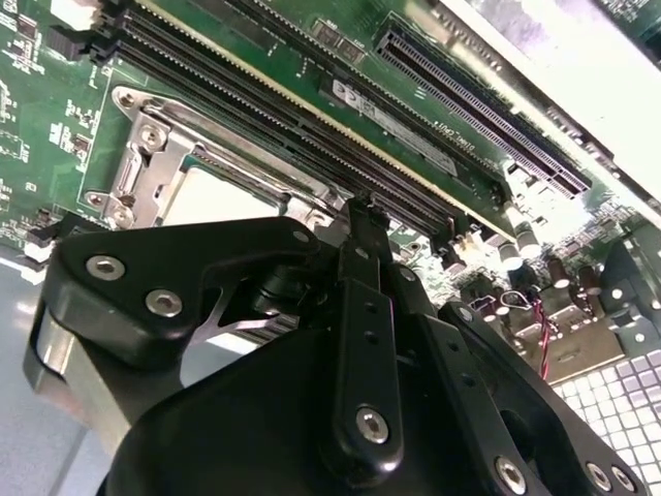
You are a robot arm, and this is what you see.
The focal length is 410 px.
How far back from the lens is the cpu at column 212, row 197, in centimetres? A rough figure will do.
about 16cm
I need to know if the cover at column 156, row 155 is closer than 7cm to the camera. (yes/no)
no
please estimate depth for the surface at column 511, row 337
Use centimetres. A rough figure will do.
about 20cm
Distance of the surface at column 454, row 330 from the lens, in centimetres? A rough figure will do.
about 10cm
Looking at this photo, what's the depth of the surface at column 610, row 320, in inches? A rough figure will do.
about 7in
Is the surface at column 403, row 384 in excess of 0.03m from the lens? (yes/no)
yes
